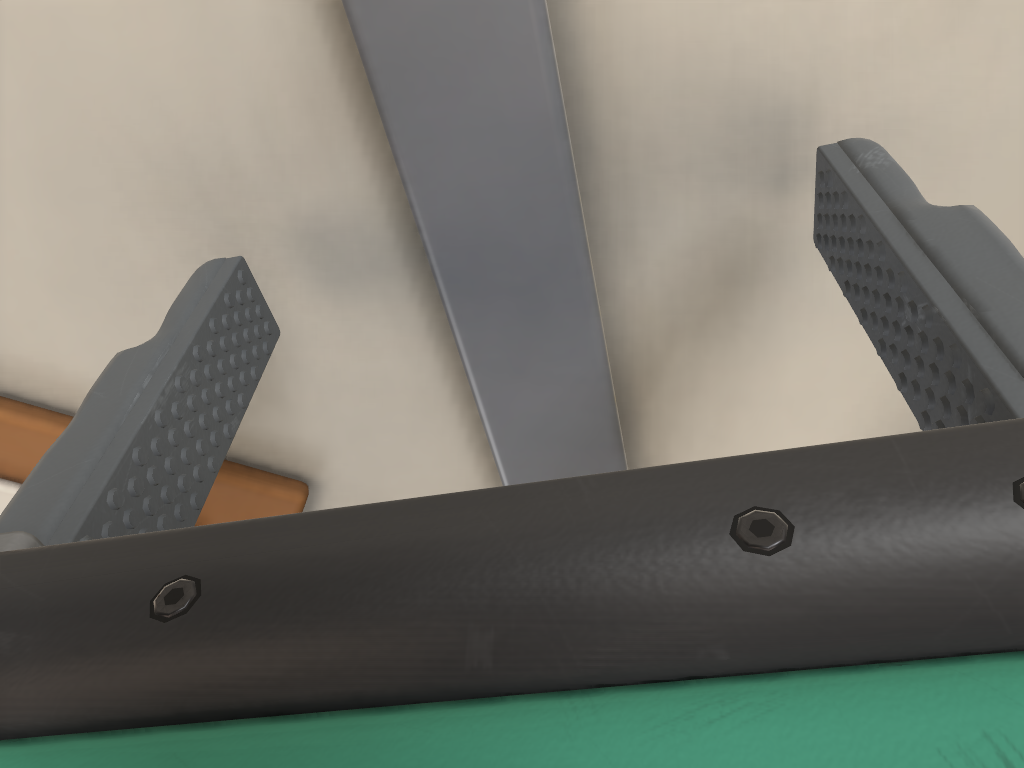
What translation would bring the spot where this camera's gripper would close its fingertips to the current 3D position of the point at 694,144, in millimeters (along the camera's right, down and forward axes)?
(35, -22, 5)

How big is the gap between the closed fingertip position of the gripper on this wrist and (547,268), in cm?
1.4

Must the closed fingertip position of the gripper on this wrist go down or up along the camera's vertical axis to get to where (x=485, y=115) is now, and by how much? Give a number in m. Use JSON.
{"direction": "up", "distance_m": 0.023}

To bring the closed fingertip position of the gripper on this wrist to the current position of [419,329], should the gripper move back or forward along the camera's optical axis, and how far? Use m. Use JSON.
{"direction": "forward", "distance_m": 0.037}

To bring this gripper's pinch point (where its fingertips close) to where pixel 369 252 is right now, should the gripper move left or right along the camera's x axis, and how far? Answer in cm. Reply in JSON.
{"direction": "left", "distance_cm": 3.5}

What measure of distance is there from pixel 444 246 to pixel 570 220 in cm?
2.7

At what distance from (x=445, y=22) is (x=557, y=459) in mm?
111

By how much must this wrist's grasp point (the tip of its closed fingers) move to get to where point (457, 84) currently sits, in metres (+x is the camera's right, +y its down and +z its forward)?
(-0.012, -0.028, -0.011)

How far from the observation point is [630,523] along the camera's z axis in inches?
2.46

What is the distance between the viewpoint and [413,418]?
206mm

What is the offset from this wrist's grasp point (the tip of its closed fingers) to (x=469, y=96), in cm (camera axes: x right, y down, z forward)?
(-1.0, -2.6, -1.0)

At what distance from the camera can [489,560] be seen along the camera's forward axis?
0.063 metres

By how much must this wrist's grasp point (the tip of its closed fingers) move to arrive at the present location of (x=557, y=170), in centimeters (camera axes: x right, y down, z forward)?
(0.7, -1.5, -0.1)

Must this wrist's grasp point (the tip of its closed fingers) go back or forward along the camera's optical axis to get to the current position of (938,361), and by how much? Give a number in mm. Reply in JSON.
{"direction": "back", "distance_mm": 54}

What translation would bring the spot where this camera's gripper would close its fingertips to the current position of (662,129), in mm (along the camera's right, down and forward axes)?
(28, -25, 3)

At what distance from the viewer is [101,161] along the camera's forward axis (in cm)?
16.1

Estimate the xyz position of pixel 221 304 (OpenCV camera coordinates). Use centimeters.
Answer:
(-5.4, -1.5, 14.1)

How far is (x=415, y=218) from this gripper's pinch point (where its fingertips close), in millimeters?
25

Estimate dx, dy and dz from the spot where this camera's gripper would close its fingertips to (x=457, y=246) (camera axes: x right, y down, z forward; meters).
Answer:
(-0.014, -0.002, 0.010)

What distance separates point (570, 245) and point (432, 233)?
0.096ft
